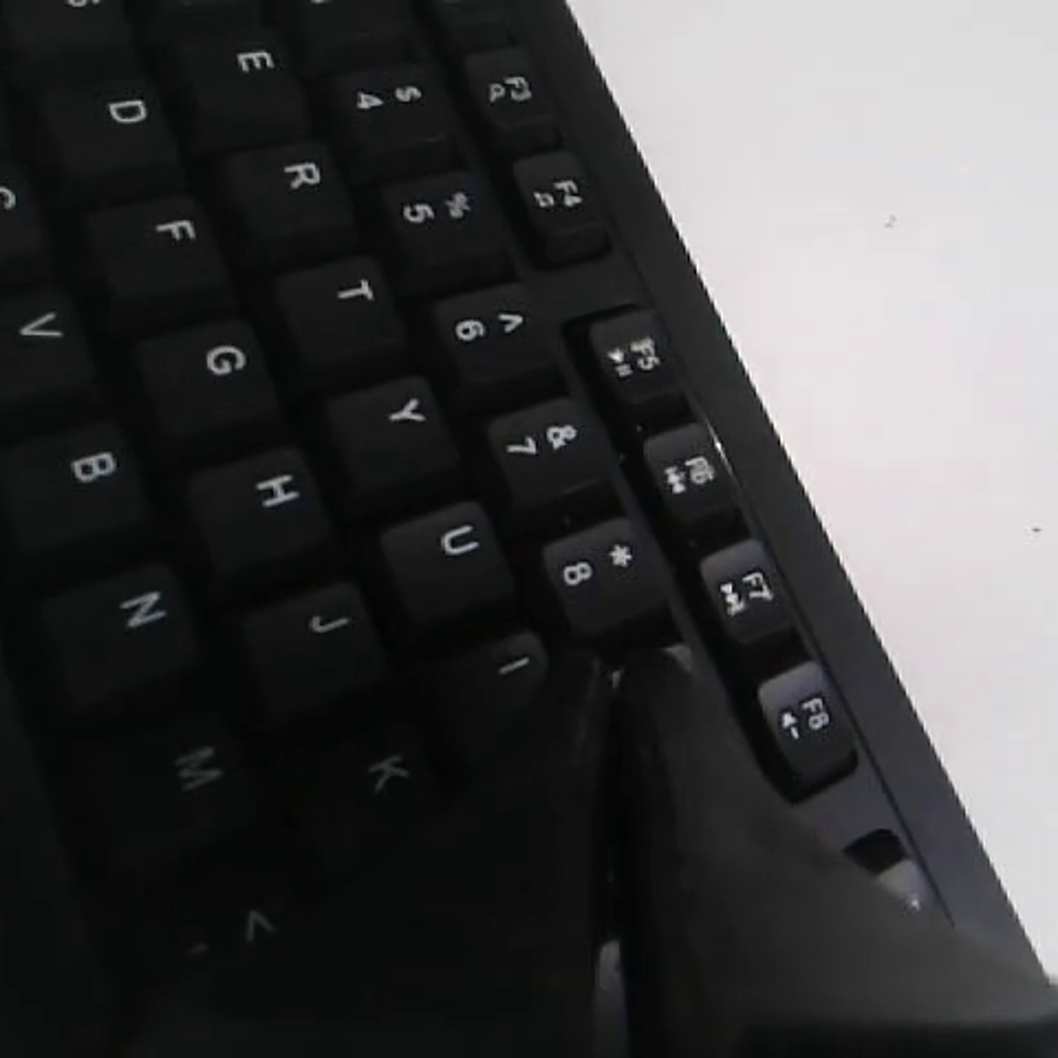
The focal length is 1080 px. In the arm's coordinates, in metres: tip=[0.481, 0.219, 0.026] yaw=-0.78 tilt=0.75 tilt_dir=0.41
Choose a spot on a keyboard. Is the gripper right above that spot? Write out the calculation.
Keyboard: pixel (325, 397)
Where the gripper would land: (559, 797)
Error right in the image ≈ -0.034 m
Error up in the image ≈ 0.050 m
Image right, in the arm's axes = (cos(yaw), sin(yaw)) = (cos(-0.78), sin(-0.78)) = (0.711, -0.703)
Image up, in the arm's axes = (-sin(yaw), cos(yaw)) = (0.703, 0.711)
Move = error right * image right + error up * image up = -0.034 * (0.711, -0.703) + 0.050 * (0.703, 0.711) = (0.011, 0.059) m
Goal = tip + move = (0.481, 0.219) + (0.011, 0.059) = (0.492, 0.278) m
Length of the move = sqrt(0.011^2 + 0.059^2) = 0.060 m
Lined up (within 0.02 m)? 0.060 >= 0.02, so no
